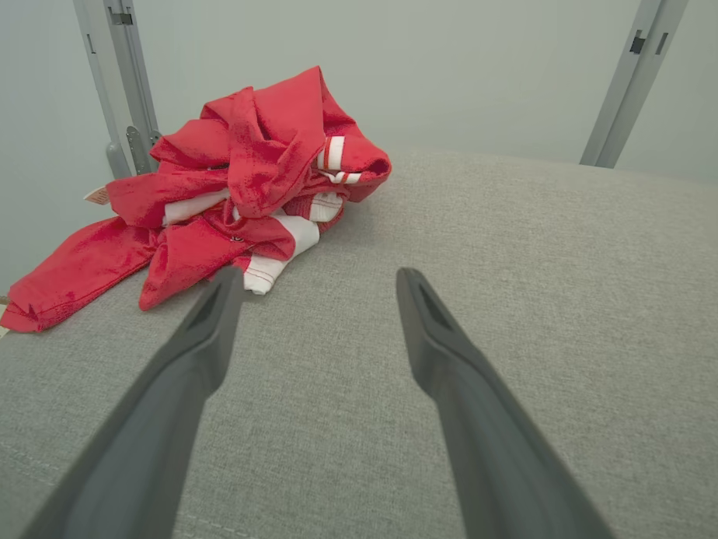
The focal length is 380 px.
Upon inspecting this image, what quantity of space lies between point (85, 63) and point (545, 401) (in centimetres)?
91.9

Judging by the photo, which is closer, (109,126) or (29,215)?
(29,215)

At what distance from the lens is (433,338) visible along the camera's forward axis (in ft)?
0.275

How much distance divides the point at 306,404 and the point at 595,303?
0.205 metres

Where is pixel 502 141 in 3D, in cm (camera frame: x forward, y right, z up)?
(80.2, 28.9, 25.9)

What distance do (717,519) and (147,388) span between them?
0.830ft

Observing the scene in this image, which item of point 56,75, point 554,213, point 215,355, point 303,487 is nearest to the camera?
point 215,355

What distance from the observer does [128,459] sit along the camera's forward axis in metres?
0.056

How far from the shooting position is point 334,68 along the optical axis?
758mm

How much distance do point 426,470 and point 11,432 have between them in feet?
0.739

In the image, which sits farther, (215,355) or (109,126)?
(109,126)

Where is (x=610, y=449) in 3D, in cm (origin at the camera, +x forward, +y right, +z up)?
(20.4, 12.5, -9.0)

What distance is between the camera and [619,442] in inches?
8.14

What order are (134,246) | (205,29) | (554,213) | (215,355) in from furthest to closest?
(205,29)
(554,213)
(134,246)
(215,355)

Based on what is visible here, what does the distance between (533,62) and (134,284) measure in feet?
2.507

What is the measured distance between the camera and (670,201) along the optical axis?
16.14 inches

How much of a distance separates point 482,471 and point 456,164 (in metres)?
0.425

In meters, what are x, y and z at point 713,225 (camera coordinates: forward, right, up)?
(0.372, 0.321, 0.040)

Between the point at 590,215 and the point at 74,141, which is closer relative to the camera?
the point at 590,215

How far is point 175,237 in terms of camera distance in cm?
24.4

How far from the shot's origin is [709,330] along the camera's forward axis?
261 millimetres

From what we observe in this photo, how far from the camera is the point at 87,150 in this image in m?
0.717

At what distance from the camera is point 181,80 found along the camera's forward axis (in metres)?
0.807
